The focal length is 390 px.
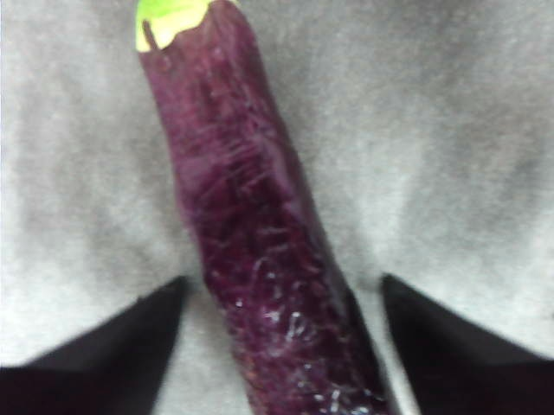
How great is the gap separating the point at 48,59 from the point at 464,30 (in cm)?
12.5

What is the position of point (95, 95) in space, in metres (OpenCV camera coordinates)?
(-0.058, -0.035, 0.121)

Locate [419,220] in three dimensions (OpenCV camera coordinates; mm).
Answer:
(45, 4, 131)

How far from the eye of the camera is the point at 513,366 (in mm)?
71

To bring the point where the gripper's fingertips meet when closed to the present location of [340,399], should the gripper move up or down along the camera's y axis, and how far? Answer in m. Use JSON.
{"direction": "down", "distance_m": 0.024}

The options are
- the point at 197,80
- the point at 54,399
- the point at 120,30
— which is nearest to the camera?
the point at 54,399

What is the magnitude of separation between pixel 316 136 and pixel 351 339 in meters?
0.062

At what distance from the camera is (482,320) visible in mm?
140

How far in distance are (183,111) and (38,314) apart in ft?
0.314

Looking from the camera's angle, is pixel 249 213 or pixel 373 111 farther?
pixel 373 111

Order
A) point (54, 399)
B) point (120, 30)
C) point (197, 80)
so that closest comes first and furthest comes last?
1. point (54, 399)
2. point (197, 80)
3. point (120, 30)

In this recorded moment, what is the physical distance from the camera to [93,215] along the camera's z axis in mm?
130

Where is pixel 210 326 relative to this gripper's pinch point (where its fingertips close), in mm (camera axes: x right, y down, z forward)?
(-26, 15, 7)

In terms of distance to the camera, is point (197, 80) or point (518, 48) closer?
point (197, 80)

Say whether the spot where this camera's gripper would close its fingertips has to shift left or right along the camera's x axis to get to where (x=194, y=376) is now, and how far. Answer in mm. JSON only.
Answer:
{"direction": "left", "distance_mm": 32}

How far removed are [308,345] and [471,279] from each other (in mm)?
68

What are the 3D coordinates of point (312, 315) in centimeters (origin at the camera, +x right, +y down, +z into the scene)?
(0.7, 2.8, 10.2)

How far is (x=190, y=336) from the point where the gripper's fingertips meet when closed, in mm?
39

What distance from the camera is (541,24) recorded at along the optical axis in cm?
11.8

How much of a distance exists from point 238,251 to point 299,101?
52mm

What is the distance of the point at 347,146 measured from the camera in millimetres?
125

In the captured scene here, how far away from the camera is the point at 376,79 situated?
0.121 m

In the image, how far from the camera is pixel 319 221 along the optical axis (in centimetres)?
12.9

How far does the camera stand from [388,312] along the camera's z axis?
0.126 metres

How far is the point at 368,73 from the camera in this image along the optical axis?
0.120 metres

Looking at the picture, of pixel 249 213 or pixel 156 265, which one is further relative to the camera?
pixel 156 265

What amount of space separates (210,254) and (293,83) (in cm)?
5.8
